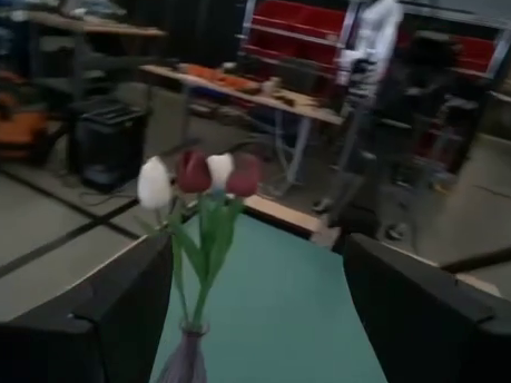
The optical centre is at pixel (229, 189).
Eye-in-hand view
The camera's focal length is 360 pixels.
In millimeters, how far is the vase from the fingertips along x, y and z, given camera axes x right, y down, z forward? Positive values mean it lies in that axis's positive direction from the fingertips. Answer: (-60, 188, 311)
